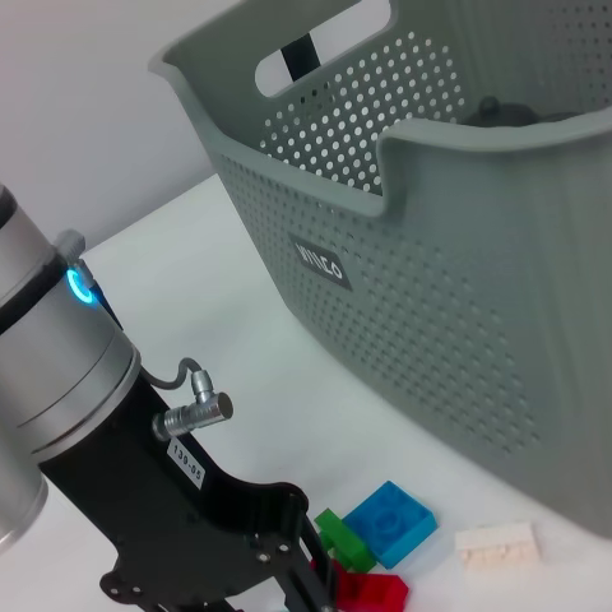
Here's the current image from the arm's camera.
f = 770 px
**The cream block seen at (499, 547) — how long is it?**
3 centimetres

